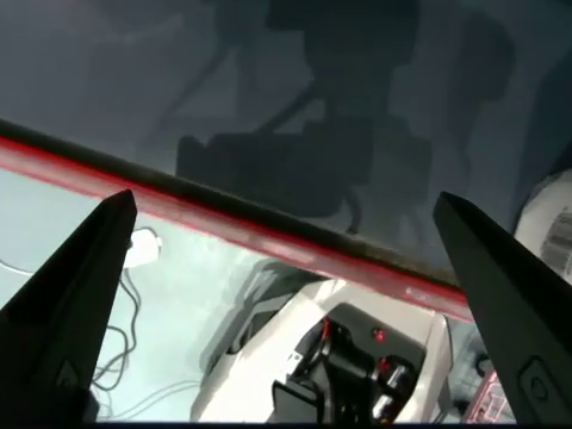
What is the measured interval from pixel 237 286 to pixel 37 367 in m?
1.12

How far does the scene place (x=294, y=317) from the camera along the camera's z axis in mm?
973

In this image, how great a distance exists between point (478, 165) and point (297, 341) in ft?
2.90

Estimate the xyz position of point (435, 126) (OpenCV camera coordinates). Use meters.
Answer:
(0.069, -0.041, 0.188)

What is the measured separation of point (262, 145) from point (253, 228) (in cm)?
3.9

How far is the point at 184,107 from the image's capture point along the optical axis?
0.574ft

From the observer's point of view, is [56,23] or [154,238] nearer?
[56,23]

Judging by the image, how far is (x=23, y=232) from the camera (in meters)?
1.05

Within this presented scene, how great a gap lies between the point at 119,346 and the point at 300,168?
1250 millimetres

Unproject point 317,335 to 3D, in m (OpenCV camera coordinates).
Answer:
(0.082, 0.319, 1.041)

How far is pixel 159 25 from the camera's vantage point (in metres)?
0.17

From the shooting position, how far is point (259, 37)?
0.17 meters

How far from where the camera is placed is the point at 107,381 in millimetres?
1242

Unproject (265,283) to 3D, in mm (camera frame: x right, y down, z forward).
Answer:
(-62, 201, 1154)

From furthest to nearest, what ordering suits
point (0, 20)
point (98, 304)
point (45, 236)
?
point (45, 236) > point (0, 20) > point (98, 304)

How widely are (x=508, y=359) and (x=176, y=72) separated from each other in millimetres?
160

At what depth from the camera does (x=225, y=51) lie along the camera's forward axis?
0.17m

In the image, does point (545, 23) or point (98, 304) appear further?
point (545, 23)

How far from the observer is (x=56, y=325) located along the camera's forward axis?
73 millimetres

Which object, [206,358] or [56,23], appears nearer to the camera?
[56,23]

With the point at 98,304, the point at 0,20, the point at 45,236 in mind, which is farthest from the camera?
the point at 45,236

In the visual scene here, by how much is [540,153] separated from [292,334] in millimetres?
868

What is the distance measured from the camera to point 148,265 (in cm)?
112.9
